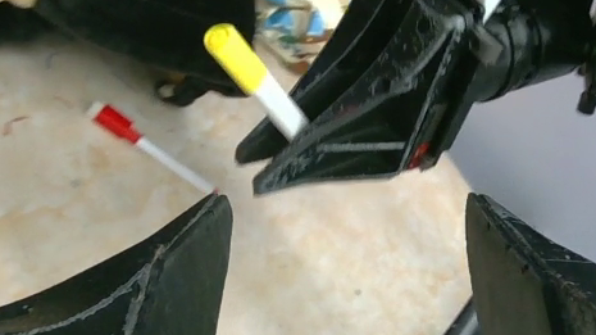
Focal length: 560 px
Query: lateral offset of the likely slippery yellow cap from the end effector's fingertips.
A) left by 4.5 cm
B) right by 4.5 cm
Result: A) left by 4.5 cm
Query: In the direction the fingers point, how far is the likely slippery yellow cap ahead of the jaws?
A) 15.9 cm
B) 8.1 cm
Result: B) 8.1 cm
